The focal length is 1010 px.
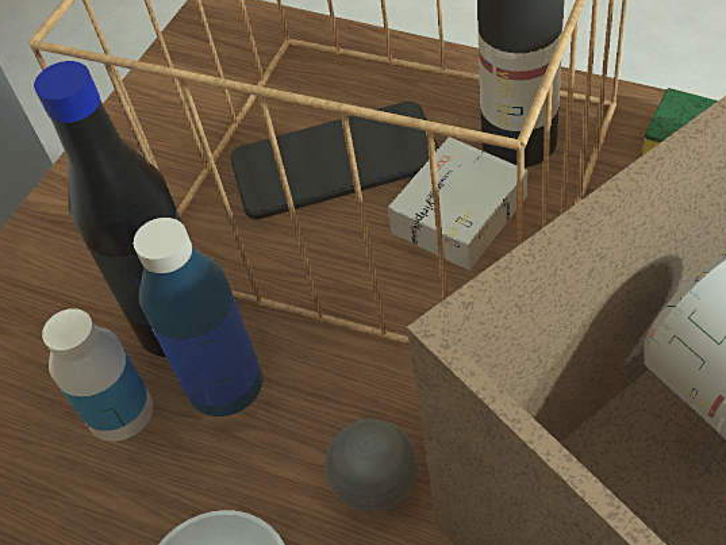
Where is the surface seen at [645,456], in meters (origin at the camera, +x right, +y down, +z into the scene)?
(0.178, 0.116, 0.628)

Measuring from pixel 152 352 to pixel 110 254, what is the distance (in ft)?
0.376

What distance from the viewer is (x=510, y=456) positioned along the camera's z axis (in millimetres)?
431

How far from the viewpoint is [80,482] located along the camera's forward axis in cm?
67.0

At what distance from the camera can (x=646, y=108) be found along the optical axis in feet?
2.667

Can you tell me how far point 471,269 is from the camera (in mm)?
736

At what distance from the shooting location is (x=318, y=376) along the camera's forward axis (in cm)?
69.7

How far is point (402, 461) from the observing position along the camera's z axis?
23.58 inches

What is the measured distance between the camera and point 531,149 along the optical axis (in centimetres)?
77.5

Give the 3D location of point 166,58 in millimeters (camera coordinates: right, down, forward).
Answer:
(-138, -151, 731)

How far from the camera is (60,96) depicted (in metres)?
0.549

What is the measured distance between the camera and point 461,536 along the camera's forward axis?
58.4 centimetres

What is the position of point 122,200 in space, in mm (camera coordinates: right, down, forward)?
(-140, -42, 603)
